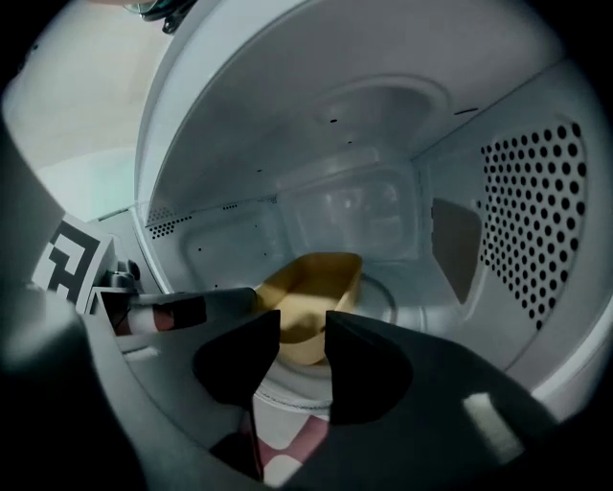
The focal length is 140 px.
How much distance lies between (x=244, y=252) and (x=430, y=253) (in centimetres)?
32.8

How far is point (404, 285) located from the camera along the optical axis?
172 millimetres

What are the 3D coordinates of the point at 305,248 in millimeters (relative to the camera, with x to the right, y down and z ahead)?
(0, 16, 340)

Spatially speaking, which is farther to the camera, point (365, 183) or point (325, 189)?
point (325, 189)

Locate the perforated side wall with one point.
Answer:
[537,222]

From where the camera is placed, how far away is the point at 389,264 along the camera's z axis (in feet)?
0.74

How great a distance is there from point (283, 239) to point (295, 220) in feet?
0.17

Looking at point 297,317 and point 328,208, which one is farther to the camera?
point 328,208

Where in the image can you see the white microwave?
(286,105)

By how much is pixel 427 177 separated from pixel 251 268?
0.34m

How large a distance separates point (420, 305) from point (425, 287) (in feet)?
0.12

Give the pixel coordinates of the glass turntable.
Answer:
(388,292)

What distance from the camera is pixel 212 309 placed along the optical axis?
0.09 metres

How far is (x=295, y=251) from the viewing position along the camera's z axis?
1.139 ft

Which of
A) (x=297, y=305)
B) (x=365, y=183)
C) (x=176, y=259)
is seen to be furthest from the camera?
(x=365, y=183)

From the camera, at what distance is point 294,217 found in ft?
1.07

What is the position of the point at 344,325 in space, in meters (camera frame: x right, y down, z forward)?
(0.022, 0.047, 0.074)

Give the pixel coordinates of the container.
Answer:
(312, 278)

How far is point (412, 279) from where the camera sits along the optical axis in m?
0.18

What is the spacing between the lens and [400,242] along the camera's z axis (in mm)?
236

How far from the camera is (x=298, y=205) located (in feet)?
1.03
